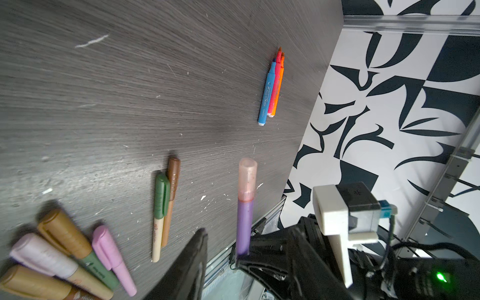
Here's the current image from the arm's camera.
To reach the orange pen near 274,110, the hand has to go right.
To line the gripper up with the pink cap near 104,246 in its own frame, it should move 14 centimetres left and 8 centimetres down.
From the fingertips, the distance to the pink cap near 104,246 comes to 17 centimetres.
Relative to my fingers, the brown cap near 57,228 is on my left.
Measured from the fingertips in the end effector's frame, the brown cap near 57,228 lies 15 centimetres left, 3 centimetres down and 3 centimetres forward.
